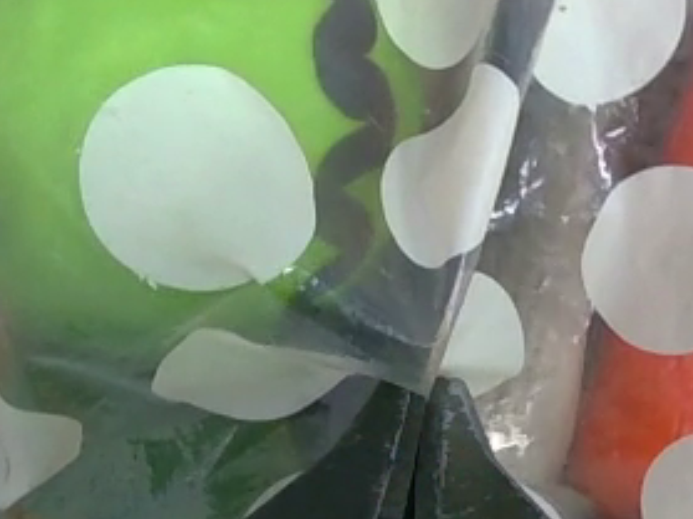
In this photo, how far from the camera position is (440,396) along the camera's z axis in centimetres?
13.2

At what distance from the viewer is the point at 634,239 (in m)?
0.19

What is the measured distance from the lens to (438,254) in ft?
0.57

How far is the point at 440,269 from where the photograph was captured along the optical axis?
0.17m

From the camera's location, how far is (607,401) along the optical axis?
0.19 meters

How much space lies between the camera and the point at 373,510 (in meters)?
0.09

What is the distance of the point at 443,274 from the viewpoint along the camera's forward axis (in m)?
0.17

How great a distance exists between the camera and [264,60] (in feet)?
0.53
